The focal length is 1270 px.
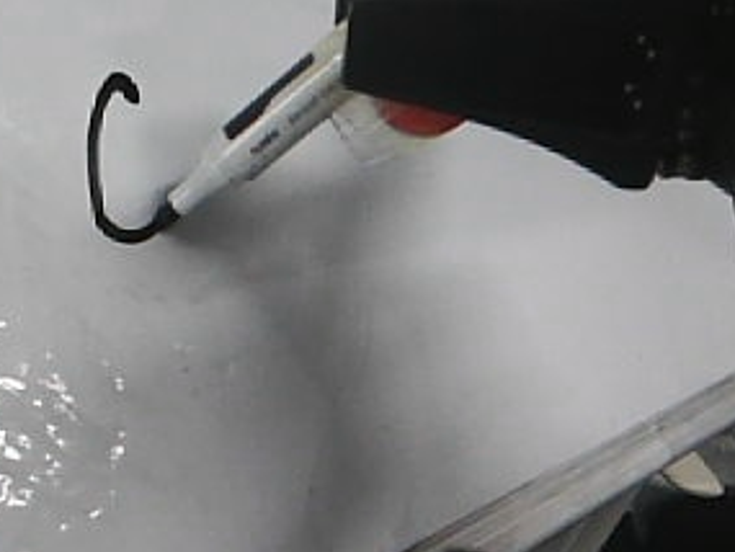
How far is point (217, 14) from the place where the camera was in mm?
344

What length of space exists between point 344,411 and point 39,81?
0.13m

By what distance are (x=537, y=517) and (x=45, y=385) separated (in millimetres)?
209

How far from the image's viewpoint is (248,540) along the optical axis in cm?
32.2

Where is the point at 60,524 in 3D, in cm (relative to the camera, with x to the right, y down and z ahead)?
(-6.7, 5.5, 27.4)

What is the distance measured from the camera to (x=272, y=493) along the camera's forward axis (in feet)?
1.09

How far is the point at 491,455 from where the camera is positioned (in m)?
0.42

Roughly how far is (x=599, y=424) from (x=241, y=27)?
220 millimetres

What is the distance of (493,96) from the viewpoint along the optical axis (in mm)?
276

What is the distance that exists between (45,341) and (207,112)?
0.282 feet

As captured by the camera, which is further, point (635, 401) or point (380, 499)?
point (635, 401)

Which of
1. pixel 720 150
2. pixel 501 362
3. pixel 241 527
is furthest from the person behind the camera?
pixel 501 362

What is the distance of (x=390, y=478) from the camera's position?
0.38 metres

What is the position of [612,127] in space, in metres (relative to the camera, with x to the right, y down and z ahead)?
(0.050, -0.031, 0.274)

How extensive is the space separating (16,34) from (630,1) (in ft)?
0.44

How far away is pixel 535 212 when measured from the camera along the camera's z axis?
0.47m

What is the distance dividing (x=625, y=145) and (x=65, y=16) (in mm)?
132

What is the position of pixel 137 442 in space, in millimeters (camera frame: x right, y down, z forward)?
(-54, 39, 296)

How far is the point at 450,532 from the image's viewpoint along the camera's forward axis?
39.5 cm

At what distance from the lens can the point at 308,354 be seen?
1.161ft

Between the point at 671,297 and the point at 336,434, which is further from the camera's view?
the point at 671,297

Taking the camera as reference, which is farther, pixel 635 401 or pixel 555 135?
pixel 635 401

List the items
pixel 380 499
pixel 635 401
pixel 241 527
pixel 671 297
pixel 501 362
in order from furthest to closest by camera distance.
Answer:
pixel 671 297
pixel 635 401
pixel 501 362
pixel 380 499
pixel 241 527
